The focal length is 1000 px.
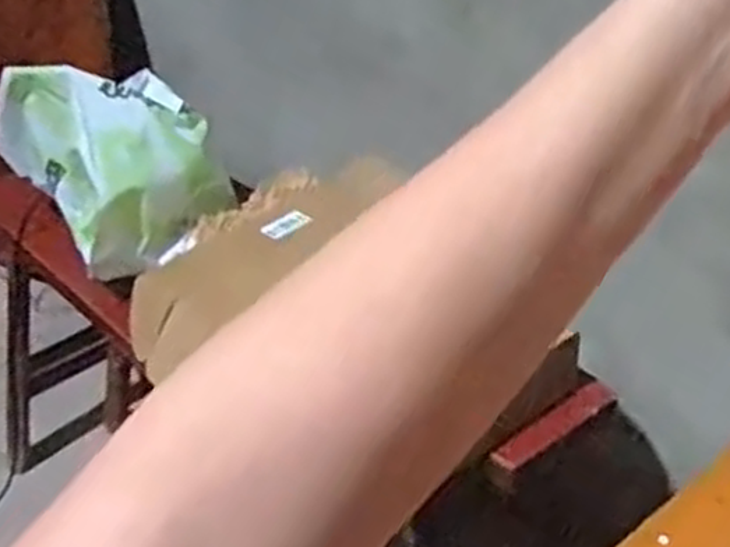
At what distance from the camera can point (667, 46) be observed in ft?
0.96

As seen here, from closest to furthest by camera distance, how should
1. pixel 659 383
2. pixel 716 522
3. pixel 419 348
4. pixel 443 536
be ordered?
pixel 419 348, pixel 716 522, pixel 443 536, pixel 659 383

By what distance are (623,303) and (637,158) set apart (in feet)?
3.42

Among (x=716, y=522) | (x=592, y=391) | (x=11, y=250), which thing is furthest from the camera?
(x=11, y=250)

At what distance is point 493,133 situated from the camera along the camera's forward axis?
0.29 meters

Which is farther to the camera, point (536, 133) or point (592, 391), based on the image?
point (592, 391)

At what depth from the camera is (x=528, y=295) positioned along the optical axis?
0.28 metres

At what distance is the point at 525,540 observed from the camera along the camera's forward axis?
1.22 meters

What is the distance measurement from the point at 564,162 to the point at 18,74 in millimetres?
1147

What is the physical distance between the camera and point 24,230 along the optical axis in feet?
4.57

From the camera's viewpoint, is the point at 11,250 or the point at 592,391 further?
the point at 11,250

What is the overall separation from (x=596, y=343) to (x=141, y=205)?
0.61 metres

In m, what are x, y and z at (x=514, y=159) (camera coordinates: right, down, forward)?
(0.042, -0.032, 0.283)

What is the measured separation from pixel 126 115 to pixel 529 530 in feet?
2.41

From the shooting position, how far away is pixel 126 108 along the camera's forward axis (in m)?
1.30

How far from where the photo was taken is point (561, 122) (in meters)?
0.29

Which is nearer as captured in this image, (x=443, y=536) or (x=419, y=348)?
(x=419, y=348)

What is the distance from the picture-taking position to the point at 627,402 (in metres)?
1.32

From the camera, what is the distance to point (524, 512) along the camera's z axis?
121.2 cm

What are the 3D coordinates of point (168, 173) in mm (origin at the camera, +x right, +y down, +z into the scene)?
(-244, -124, 1231)

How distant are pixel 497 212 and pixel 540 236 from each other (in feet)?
0.04

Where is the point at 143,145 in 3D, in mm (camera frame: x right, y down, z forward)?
(-278, -160, 1246)

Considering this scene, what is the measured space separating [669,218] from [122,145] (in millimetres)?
686
